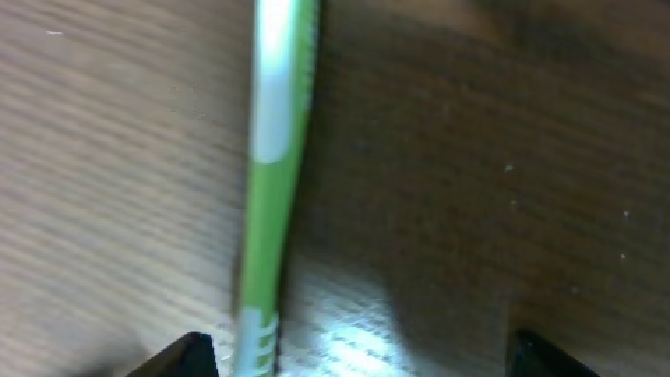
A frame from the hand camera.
Input: How distant is the spot at pixel (572, 243) from the spot at pixel (383, 367) (centimetres)? Leave out the unit.
Output: 5.1
Input: So how far is the spot at pixel (18, 147) from the spot at pixel (485, 275) (centimetres)? Leave out the unit.
Output: 11.7
Input: If I drew a straight line from the spot at pixel (399, 289) to the spot at pixel (260, 299), how long would it be (centimetres)? Leave out the unit.
Output: 3.1
Input: Taking 4 cm as the threshold, is the spot at pixel (260, 299) beyond it from the camera?
Output: yes
Input: How far from the camera would you say the spot at pixel (383, 367) is (centimetres)? Leave out the unit.
Output: 10.6
Input: Distance of the spot at pixel (399, 289) from the lens (centimetres)? Leave out the unit.
Output: 10.1
Input: Camera distance of the spot at pixel (240, 13) (centimetres)? Leave out the unit.
Output: 9.6
Input: What margin of depth does the spot at pixel (18, 147) have over the spot at pixel (572, 243) (centimetres)? Leave out the unit.
Output: 2.4
